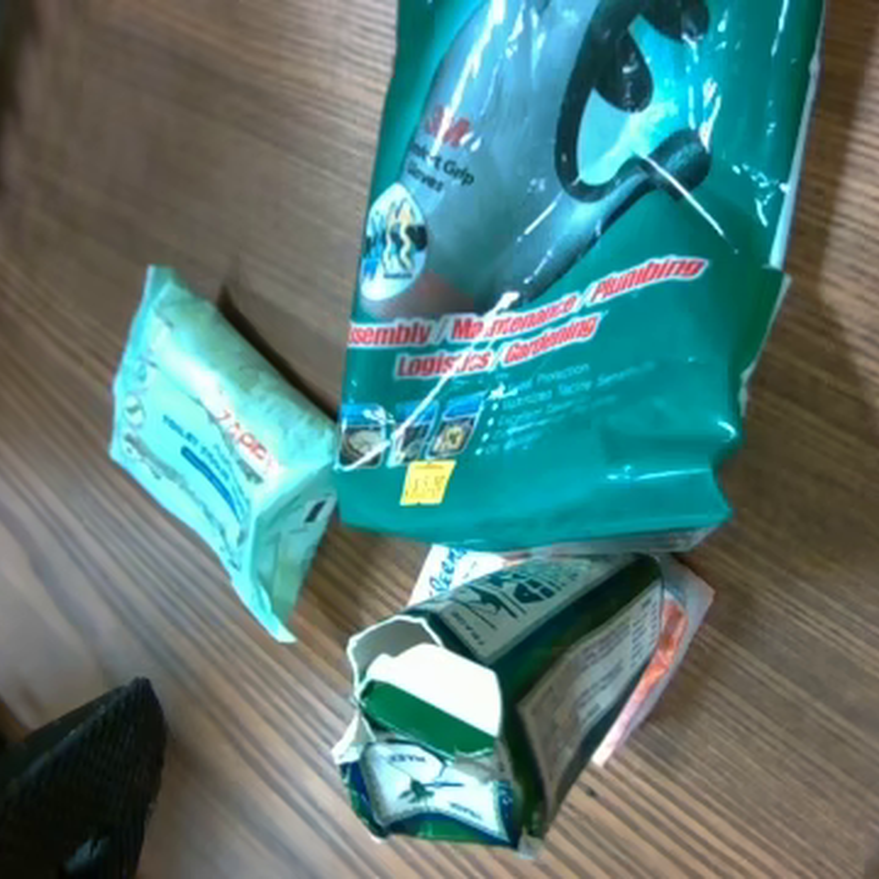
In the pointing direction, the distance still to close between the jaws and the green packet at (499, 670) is 23 millimetres.
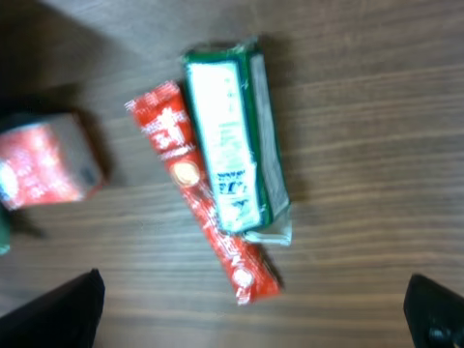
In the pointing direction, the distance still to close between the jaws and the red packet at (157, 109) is 101 millimetres.
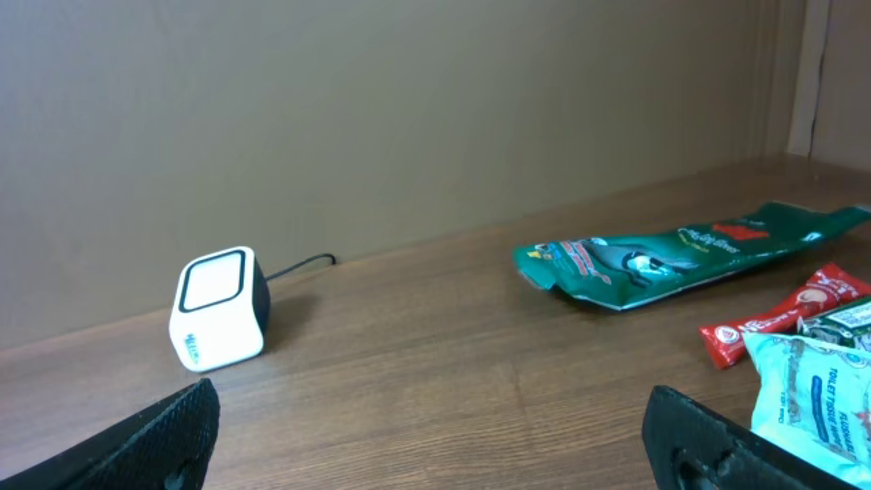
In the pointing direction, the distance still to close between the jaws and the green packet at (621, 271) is 303 millimetres.
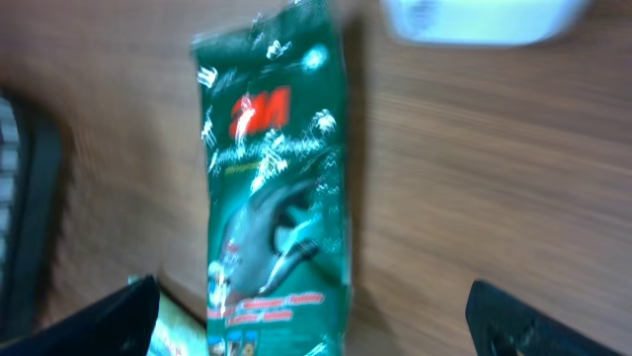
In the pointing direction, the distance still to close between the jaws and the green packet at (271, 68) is 182 millimetres.
